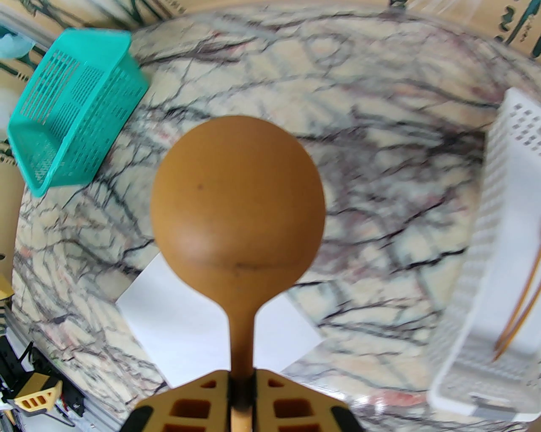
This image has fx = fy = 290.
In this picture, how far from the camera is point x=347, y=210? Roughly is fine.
27 cm, roughly.
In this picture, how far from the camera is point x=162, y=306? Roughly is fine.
33 cm, roughly.
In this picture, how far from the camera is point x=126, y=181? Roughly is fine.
38 cm, roughly.
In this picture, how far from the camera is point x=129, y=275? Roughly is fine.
36 cm, roughly.
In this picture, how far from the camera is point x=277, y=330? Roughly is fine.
28 cm, roughly.
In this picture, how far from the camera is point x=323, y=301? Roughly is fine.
27 cm, roughly.
